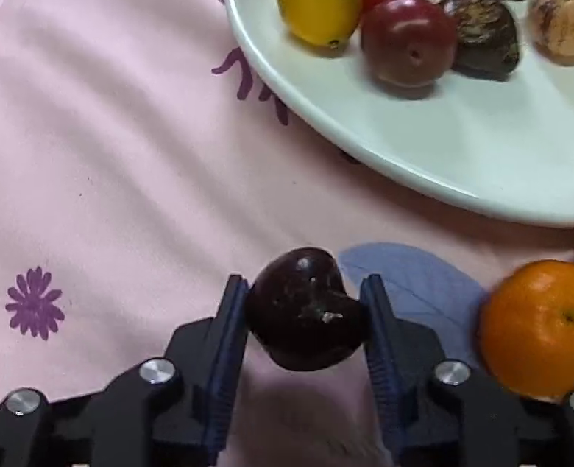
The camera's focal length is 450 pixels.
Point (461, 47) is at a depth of 0.177 m.
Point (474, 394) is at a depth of 0.075 m.
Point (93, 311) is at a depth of 0.145 m.
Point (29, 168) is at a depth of 0.169 m.
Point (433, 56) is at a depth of 0.161 m.
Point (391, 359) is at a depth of 0.089 m.
